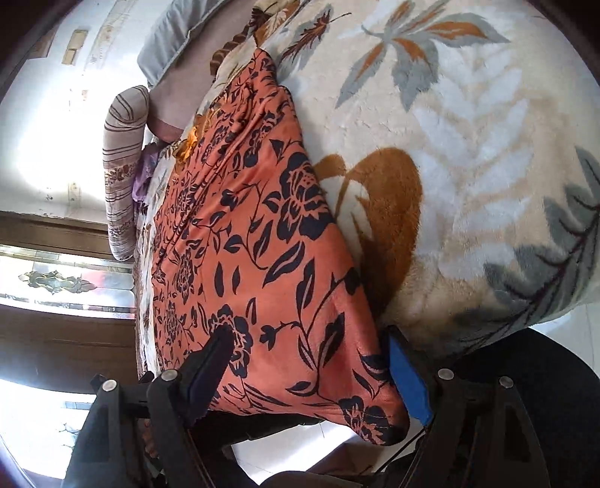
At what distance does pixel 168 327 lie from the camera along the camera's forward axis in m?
0.351

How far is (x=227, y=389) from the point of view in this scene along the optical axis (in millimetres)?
220

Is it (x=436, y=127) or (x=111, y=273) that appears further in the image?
(x=111, y=273)

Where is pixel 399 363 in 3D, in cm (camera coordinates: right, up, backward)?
(4.2, -4.4, -8.9)

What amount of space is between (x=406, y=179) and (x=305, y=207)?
0.065 meters

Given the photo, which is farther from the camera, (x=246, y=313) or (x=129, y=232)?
(x=129, y=232)

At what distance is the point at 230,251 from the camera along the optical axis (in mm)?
210

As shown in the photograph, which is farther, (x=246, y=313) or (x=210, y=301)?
(x=210, y=301)

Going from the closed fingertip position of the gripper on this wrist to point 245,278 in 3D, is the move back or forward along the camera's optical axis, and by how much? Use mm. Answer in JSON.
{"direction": "forward", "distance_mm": 60}

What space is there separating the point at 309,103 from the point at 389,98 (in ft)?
0.290

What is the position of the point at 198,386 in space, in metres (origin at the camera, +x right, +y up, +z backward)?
(-0.041, -0.047, -0.073)

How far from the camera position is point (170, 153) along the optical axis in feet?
1.993

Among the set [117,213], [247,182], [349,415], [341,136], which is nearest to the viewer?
[349,415]

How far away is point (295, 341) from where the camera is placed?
0.146 metres

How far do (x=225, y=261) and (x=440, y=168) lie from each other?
19.6cm

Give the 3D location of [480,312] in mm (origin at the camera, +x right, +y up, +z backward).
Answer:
(84, -23, -84)

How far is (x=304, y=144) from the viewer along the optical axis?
17.0 centimetres

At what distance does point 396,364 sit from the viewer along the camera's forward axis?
9.1cm

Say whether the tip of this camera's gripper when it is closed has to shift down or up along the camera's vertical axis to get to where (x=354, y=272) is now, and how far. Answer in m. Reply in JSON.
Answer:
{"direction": "up", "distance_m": 0.032}

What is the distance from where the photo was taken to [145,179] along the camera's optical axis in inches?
25.57

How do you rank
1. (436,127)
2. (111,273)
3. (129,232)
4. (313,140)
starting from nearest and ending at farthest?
(436,127) → (313,140) → (129,232) → (111,273)

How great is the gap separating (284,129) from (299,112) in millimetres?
29

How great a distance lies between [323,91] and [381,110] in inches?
3.03

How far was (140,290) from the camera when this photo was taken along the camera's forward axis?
0.726 m

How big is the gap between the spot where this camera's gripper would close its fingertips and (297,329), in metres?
0.018

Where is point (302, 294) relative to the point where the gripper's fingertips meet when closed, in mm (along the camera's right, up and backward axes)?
(-2, 18, -13)

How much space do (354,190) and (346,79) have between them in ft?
0.360
